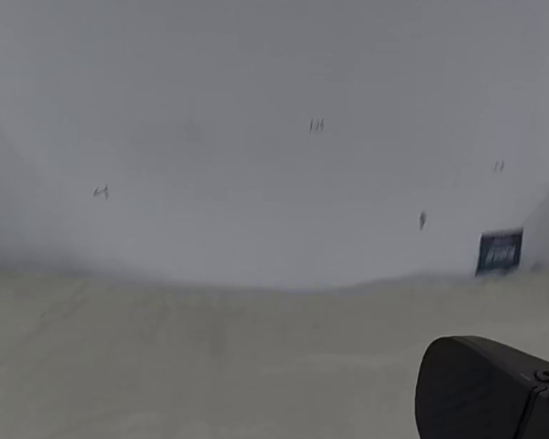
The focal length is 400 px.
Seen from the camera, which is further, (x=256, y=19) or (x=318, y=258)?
(x=318, y=258)

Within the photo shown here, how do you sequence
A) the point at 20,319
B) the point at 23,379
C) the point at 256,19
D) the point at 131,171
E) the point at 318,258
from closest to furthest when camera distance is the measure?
the point at 23,379 < the point at 20,319 < the point at 256,19 < the point at 131,171 < the point at 318,258

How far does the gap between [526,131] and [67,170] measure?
58.06 inches

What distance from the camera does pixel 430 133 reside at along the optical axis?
1.142 meters

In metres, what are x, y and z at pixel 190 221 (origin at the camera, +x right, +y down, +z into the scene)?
(-0.244, 0.008, 1.168)

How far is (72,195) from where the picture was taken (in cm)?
113.4

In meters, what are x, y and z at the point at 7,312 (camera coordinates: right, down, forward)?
(-0.644, 0.264, 0.844)

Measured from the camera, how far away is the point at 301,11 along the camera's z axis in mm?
1026

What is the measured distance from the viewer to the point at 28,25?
0.982m

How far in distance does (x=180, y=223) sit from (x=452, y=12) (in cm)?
104.2

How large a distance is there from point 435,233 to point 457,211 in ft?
0.326

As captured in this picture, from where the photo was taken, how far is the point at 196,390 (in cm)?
69.4

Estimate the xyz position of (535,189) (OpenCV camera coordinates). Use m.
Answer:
(0.894, -0.059, 1.210)

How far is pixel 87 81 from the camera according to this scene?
3.427ft

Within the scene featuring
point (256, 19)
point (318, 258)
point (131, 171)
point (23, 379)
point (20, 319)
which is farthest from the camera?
point (318, 258)

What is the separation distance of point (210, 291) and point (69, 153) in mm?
595

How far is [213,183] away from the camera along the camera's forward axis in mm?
1142

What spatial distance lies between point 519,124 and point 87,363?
1364 millimetres

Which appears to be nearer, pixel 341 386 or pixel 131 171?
pixel 341 386

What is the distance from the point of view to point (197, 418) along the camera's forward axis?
0.621 meters

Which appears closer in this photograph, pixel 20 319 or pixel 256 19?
pixel 20 319

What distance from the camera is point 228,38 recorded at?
1.036m

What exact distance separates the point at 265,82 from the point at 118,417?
2.927ft
